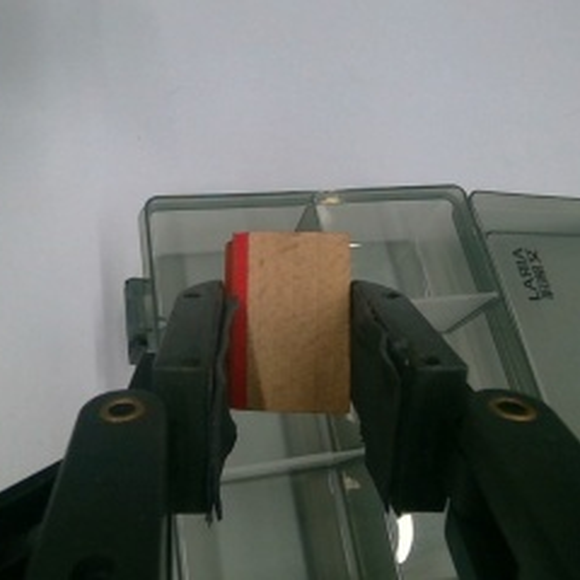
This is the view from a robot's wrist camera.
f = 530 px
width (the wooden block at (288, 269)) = 0.019 m
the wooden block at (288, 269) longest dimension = 0.029 m
